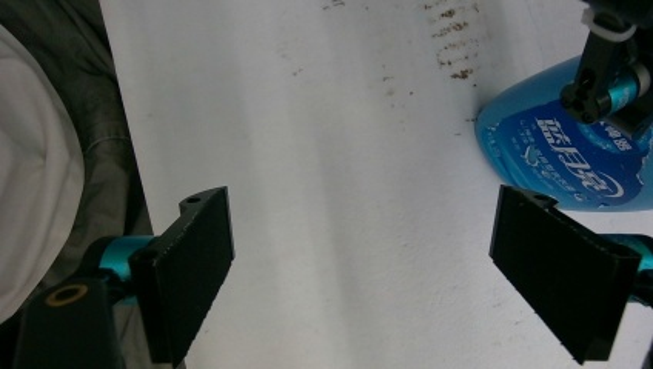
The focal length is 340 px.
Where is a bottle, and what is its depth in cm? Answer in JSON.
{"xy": [562, 157], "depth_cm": 17.1}
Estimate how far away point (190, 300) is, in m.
0.077
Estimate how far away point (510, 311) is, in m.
0.238
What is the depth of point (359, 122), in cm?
23.9
